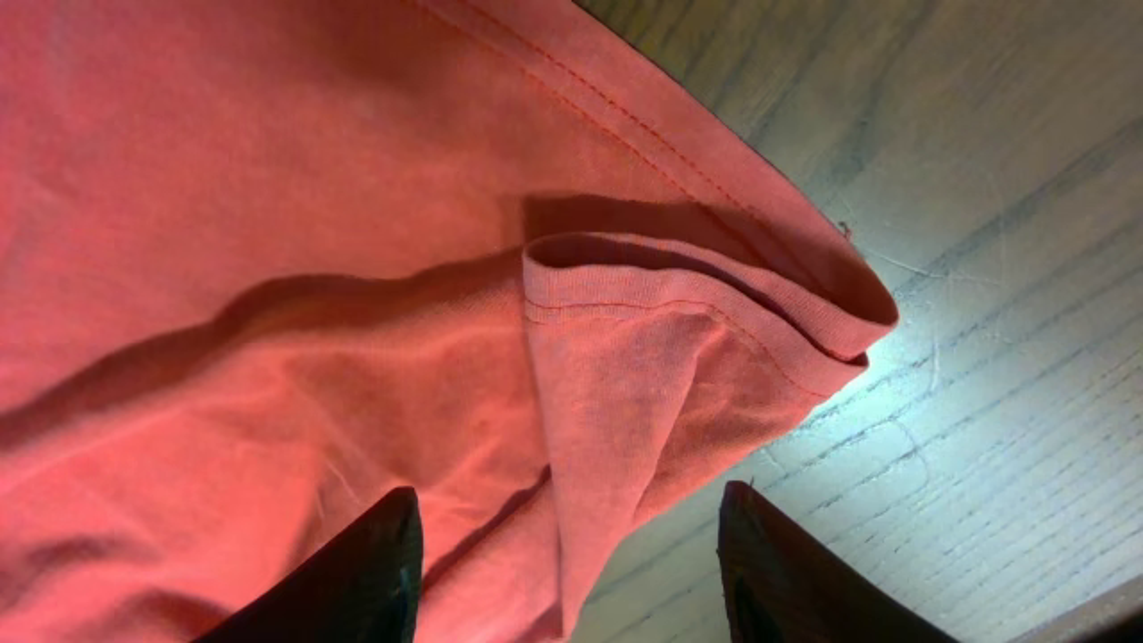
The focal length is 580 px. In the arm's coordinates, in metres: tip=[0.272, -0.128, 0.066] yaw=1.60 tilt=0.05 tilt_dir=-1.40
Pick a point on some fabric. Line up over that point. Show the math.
Fabric: at (406, 256)
Where the gripper would land: (578, 349)
Offset right in the image: about -0.047 m
Offset up in the image: about 0.020 m
Image right, in the arm's axes = (cos(yaw), sin(yaw)) = (cos(1.60), sin(1.60)) = (-0.029, 1.000)
Image up, in the arm's axes = (-sin(yaw), cos(yaw)) = (-1.000, -0.029)
Move = offset right * image right + offset up * image up = -0.047 * (-0.029, 1.000) + 0.020 * (-1.000, -0.029) = (-0.019, -0.048) m
Goal = tip + move = (0.272, -0.128) + (-0.019, -0.048) = (0.253, -0.176) m
Distance to move = sqrt((-0.019)^2 + (-0.048)^2) = 0.052 m
Already lined up (within 0.02 m)? 0.052 >= 0.02, so no
